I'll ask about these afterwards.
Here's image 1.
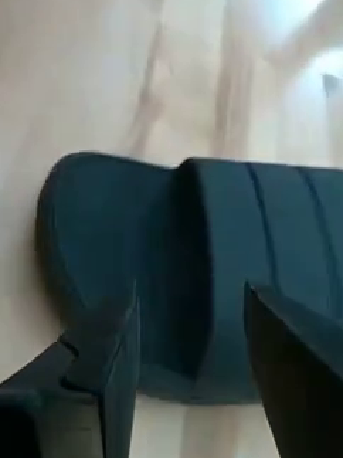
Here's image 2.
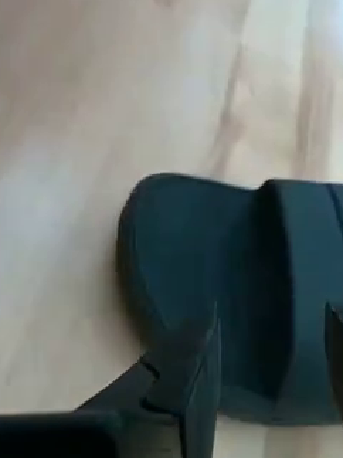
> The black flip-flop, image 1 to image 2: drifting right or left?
right
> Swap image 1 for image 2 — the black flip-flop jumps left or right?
right
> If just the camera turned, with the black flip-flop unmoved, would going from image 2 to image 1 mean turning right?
yes
